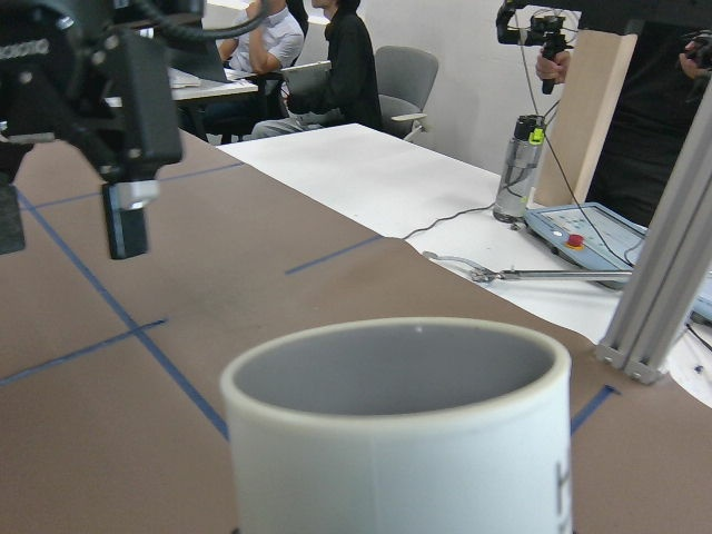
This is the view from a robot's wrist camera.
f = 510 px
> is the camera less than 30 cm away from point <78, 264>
No.
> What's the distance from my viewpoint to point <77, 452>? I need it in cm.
43.7
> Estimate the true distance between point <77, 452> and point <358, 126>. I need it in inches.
58.7
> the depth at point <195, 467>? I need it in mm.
432
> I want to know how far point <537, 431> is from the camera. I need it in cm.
15.6
